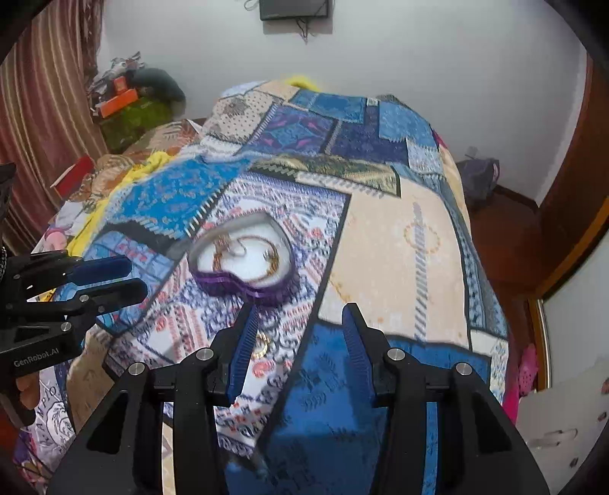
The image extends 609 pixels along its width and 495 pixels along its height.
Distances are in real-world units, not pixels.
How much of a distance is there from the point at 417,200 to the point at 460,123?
137.7 centimetres

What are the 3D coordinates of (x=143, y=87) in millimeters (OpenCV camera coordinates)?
(-1041, -1116, 1045)

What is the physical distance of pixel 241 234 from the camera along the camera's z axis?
23.7cm

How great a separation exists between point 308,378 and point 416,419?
0.12 metres

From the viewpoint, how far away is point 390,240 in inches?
10.60

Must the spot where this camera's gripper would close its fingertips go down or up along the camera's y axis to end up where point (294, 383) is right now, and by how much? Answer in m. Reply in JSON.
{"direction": "down", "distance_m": 0.059}

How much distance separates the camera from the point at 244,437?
113 millimetres

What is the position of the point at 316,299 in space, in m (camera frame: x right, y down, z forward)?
(0.019, 0.044, 0.213)

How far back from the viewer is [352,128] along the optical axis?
24.05 inches

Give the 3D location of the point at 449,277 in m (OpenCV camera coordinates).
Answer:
(0.179, 0.030, 0.231)

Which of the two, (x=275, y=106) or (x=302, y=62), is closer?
(x=275, y=106)

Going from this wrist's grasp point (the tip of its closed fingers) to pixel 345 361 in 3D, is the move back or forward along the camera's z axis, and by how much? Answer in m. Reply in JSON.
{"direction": "forward", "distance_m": 0.037}

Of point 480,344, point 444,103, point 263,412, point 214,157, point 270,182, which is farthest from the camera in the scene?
point 444,103

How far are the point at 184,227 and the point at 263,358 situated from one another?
0.651 ft

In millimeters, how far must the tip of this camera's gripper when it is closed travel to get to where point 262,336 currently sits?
70

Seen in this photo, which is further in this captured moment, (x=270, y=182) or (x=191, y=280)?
(x=270, y=182)

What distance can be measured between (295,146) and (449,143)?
133.8cm

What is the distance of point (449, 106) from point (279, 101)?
1164 millimetres

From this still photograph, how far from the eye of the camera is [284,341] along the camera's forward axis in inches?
7.15

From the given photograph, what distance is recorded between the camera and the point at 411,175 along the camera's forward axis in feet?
1.39

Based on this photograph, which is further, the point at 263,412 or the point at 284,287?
the point at 284,287

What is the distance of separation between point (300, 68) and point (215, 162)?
44.83 inches

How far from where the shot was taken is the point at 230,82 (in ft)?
4.11

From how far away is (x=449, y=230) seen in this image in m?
0.28

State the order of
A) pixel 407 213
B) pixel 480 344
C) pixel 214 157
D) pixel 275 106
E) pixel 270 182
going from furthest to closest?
pixel 275 106 > pixel 214 157 > pixel 270 182 > pixel 407 213 > pixel 480 344

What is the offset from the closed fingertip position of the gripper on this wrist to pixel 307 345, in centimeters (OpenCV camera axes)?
(0.8, 3.9, 5.0)

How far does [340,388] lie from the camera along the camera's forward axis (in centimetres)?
14.5
